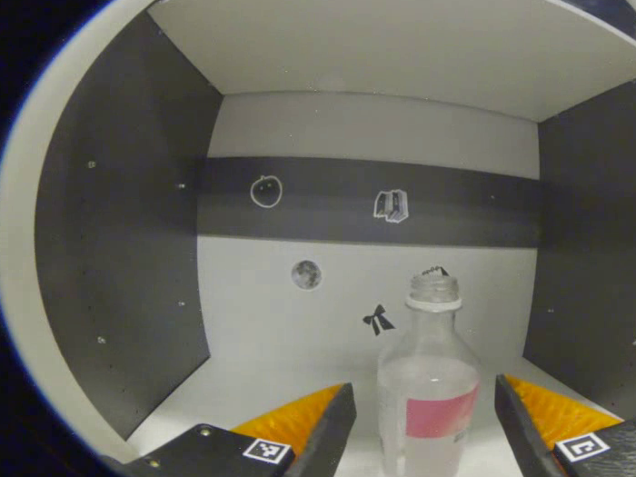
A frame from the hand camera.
The depth of the point at (x=443, y=129) is 34cm.
The estimated depth of the point at (x=188, y=274) from the camera is 38cm.
The point at (x=191, y=362) appears at a camera distance of 37cm.
From the camera's viewpoint, the closer of the point at (x=537, y=432) and the point at (x=589, y=83) is the point at (x=537, y=432).
The camera is separated from the point at (x=595, y=309) by 21cm.
Seen from the camera, the point at (x=540, y=395) lies at a depth of 9cm.
The direct distance between the point at (x=540, y=395) and the point at (x=188, y=274) works out to 41cm.
